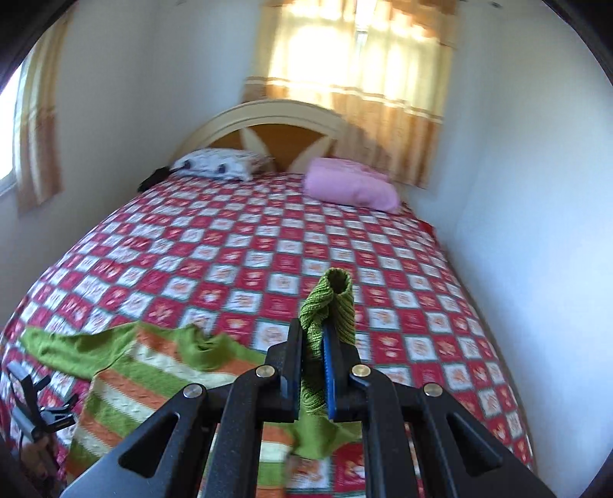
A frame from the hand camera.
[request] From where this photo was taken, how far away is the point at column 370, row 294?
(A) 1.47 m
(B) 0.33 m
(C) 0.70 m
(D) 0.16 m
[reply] C
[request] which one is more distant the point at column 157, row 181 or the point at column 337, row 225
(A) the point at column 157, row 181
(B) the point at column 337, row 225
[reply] A
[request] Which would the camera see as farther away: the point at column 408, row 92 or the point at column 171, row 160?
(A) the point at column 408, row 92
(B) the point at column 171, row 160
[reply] B
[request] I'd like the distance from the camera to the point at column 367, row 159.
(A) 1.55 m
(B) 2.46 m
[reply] A
